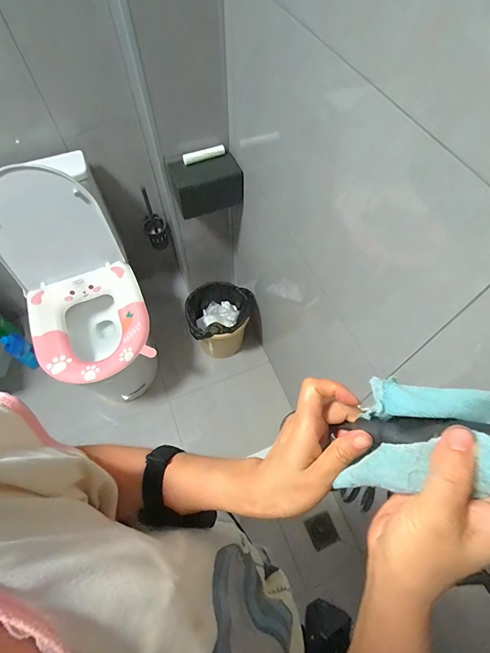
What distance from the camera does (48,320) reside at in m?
1.17

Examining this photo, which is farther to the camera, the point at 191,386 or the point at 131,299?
the point at 191,386

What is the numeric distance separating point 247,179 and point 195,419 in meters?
0.98

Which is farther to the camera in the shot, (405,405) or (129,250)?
(129,250)

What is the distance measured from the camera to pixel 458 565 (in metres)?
0.18

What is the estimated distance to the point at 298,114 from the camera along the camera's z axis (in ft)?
3.38

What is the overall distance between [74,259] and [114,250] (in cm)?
15.8

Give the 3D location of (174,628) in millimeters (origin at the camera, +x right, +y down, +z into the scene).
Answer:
(-41, 174, 188)

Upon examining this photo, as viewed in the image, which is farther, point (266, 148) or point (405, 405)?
point (266, 148)

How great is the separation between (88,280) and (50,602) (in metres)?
1.13

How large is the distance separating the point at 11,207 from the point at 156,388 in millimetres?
881

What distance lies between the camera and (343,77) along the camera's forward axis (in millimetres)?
988

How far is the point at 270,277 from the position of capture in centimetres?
148.5

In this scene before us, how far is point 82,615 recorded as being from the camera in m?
0.17

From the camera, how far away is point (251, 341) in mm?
1495

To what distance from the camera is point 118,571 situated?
191 mm

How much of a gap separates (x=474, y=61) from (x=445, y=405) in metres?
1.17

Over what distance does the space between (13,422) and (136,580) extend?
17.4 centimetres

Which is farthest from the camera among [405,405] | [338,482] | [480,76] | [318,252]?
[318,252]

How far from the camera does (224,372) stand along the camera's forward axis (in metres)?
1.47

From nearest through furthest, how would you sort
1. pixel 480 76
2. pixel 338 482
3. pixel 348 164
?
pixel 338 482
pixel 480 76
pixel 348 164

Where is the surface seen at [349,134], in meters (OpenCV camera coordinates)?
(0.361, -0.661, 1.126)

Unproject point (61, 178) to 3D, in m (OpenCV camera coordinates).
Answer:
(-0.511, -0.414, 0.912)
